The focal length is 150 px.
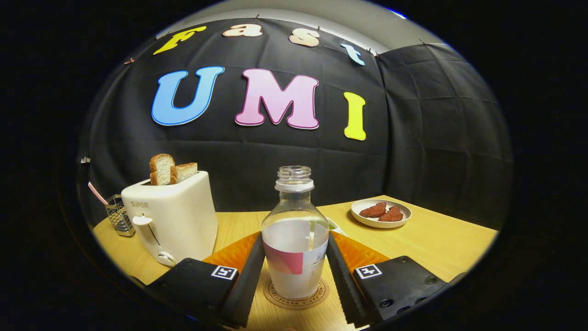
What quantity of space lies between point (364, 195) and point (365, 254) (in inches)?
31.10

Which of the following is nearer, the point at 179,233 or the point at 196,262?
the point at 196,262

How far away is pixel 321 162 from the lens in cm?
63.3

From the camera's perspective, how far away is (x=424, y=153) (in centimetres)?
69.1

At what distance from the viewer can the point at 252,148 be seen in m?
0.504

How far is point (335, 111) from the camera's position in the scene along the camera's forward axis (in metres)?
0.643

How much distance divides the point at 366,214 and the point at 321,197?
0.276 meters

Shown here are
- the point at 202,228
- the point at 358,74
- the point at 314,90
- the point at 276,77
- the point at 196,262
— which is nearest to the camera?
the point at 196,262

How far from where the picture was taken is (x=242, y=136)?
0.484 m

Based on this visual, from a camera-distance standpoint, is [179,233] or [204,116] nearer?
[179,233]

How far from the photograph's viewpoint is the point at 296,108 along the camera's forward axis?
55.6 centimetres

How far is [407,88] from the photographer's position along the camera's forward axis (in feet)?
2.324

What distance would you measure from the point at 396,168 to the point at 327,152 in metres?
0.574

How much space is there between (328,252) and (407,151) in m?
0.990

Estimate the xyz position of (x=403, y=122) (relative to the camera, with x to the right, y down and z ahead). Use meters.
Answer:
(0.712, -0.382, 0.795)

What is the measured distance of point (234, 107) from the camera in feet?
1.502

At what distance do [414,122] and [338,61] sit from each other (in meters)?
0.656

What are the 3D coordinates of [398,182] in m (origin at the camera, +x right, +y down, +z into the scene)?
(0.661, 0.087, 0.845)

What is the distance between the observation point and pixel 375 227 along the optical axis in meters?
0.328

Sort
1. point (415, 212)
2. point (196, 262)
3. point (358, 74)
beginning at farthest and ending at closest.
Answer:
point (358, 74) > point (415, 212) > point (196, 262)

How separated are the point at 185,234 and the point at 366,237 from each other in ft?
1.126

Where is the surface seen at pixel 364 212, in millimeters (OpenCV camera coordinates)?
(198, 142, 411)

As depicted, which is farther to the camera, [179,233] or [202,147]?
[202,147]
